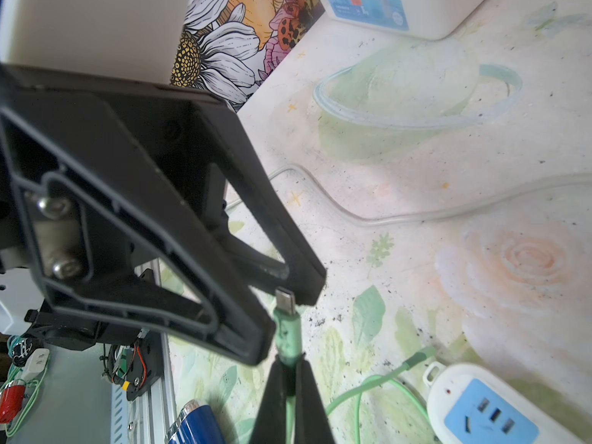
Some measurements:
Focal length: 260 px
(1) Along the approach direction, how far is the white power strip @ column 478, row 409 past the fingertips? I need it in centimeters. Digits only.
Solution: 3.1
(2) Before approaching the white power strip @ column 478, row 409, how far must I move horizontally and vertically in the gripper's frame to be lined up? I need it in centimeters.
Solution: 11.2 right, 7.5 down
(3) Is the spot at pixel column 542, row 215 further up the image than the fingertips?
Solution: yes
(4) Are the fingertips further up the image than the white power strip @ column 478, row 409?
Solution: yes
